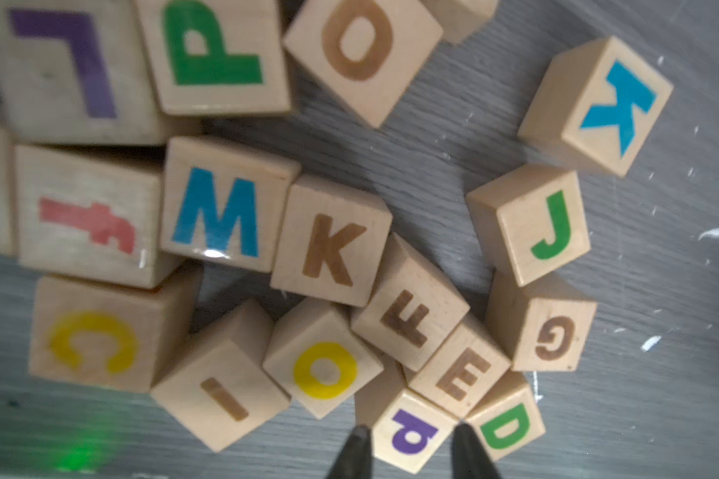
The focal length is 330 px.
TCP to the purple block at pixel 411,442 along tool axis:
1.9 centimetres
the purple block at pixel 411,442 L-R distance from jaws:
right 0.3 centimetres
